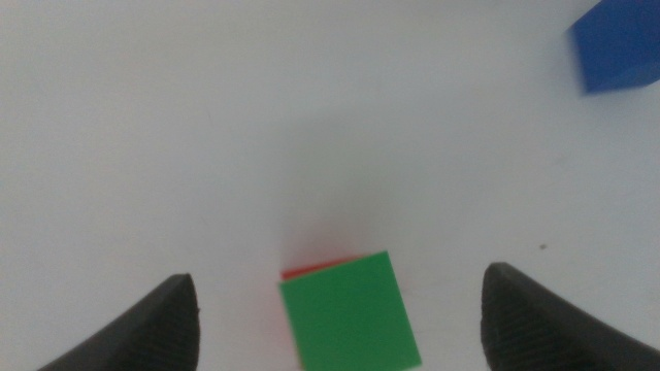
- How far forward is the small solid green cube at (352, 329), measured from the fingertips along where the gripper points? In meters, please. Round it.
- Around 0.05 meters
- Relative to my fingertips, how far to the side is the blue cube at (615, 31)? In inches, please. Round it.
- 7 inches right
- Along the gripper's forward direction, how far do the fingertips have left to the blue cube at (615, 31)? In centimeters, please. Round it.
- Around 21 centimeters
